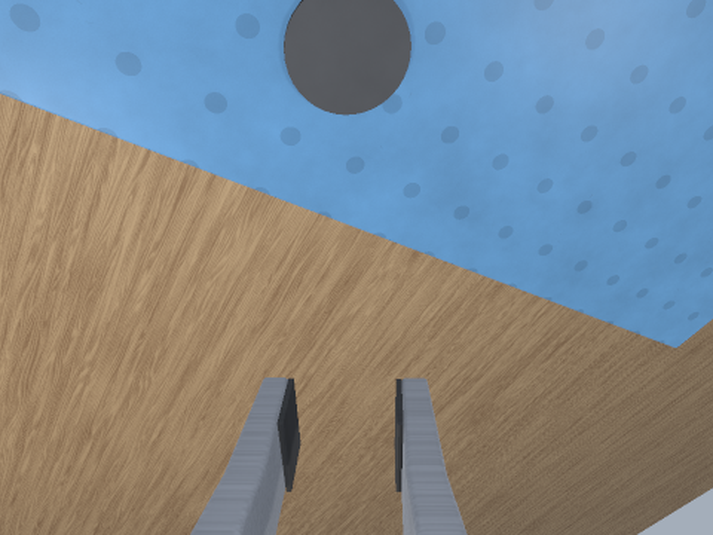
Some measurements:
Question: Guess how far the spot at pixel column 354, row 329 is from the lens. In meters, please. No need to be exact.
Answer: Around 1.9 metres

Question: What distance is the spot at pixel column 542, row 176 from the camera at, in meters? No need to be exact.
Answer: Around 0.5 metres

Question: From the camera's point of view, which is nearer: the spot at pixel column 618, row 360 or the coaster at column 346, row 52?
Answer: The coaster at column 346, row 52

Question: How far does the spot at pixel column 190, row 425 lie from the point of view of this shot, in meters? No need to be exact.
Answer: Around 2.1 metres

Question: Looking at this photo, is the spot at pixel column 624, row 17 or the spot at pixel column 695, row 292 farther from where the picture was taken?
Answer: The spot at pixel column 695, row 292

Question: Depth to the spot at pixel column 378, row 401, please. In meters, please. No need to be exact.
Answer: Around 2.2 metres

